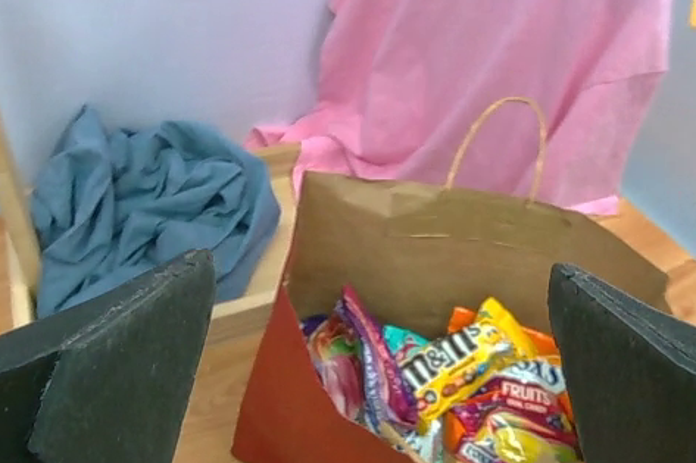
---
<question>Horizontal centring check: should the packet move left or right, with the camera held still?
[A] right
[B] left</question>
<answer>B</answer>
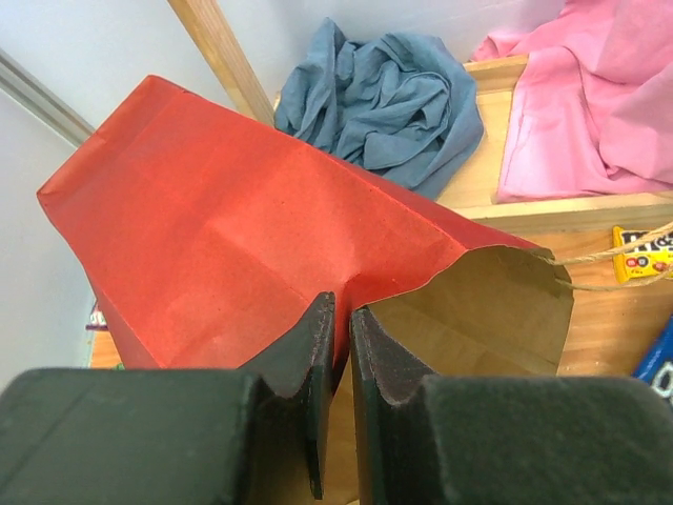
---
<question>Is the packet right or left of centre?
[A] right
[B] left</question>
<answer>A</answer>
